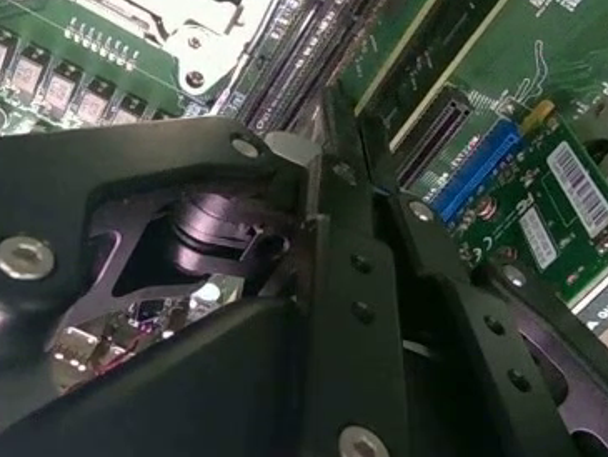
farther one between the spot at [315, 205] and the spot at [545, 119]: spot at [545, 119]
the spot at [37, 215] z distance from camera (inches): 3.1
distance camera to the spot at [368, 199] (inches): 5.0
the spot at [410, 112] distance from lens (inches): 6.5
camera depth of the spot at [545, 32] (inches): 7.0
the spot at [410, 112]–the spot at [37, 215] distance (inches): 4.2
